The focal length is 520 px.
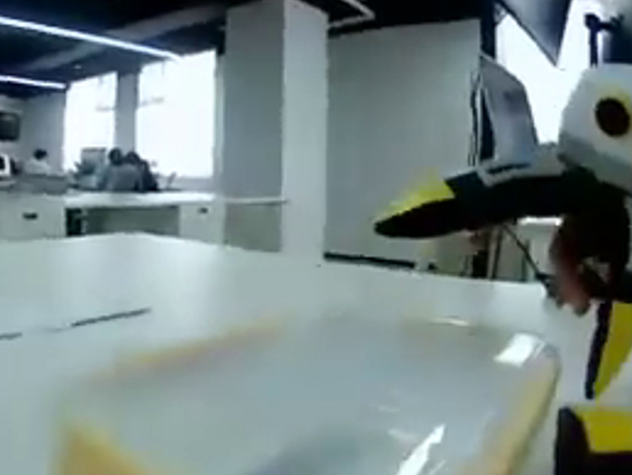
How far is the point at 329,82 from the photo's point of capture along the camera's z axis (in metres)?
5.538

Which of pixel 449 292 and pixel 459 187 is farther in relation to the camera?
pixel 449 292

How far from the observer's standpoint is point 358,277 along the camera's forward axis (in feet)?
2.611

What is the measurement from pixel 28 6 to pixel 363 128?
3714mm

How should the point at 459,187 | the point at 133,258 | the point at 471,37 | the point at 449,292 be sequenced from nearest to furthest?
the point at 459,187, the point at 449,292, the point at 133,258, the point at 471,37

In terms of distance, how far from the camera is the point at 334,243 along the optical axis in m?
5.576

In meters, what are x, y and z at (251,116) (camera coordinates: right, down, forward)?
(-0.585, -1.103, 4.590)

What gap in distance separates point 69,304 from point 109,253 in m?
0.399

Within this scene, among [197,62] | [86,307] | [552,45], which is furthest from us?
[197,62]

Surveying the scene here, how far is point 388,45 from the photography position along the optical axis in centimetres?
523.1

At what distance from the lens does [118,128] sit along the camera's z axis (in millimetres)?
5754

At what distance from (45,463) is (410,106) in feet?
17.238

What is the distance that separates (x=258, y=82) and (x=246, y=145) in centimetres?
59.6

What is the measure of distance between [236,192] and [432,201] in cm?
452.1

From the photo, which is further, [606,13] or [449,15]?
[449,15]

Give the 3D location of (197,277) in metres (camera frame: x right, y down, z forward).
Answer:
(-0.173, 0.061, 0.745)

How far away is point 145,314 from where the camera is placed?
53.8 cm

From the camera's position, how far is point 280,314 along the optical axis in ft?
1.880

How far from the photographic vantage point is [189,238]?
3.109 m

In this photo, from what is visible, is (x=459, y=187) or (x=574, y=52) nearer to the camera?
(x=459, y=187)

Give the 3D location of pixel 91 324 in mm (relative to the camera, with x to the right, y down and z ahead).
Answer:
(-225, 93, 487)

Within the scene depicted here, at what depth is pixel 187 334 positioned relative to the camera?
48.4 centimetres

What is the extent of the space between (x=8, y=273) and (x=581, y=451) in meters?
0.766
